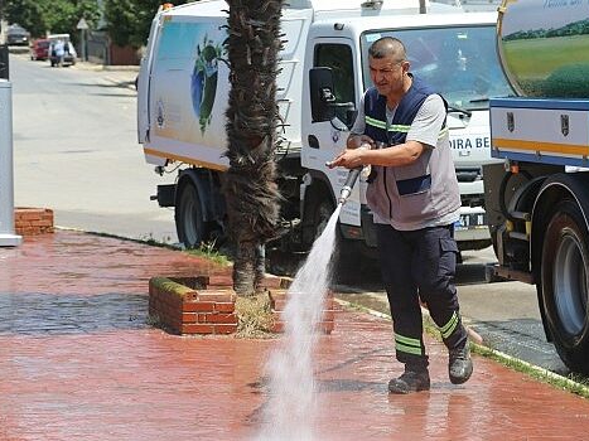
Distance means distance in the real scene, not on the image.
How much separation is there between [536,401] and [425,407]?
65 centimetres

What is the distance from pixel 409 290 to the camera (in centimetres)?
874

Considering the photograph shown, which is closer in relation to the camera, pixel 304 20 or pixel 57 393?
pixel 57 393

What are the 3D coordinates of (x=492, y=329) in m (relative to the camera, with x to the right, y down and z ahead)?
(1.56, 0.86, 12.50)

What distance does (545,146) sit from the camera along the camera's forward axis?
1040 centimetres

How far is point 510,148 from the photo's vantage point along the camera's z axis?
433 inches

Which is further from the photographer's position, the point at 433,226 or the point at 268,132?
the point at 268,132

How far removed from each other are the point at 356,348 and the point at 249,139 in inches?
65.0

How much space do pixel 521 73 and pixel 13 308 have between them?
432cm

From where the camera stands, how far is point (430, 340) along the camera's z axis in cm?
1072

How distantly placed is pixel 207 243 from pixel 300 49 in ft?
8.63

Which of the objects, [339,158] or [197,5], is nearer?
[339,158]

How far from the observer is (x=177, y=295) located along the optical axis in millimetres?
10749

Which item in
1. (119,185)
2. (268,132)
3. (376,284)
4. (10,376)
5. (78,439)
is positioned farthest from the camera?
(119,185)

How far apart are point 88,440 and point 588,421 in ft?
8.23

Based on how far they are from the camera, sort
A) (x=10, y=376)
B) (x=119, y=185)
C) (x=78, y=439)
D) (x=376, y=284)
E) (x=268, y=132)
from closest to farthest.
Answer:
(x=78, y=439)
(x=10, y=376)
(x=268, y=132)
(x=376, y=284)
(x=119, y=185)

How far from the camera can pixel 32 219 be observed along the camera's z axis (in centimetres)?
1857

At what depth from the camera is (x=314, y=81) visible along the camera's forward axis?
556 inches

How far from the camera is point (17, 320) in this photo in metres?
11.6

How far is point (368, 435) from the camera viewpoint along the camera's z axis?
771 cm

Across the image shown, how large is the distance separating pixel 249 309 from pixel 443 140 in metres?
2.61

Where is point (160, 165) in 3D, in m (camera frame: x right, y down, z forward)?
(-1.68, -0.69, 20.01)

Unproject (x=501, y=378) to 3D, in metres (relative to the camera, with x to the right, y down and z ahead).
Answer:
(1.21, 0.92, 9.27)
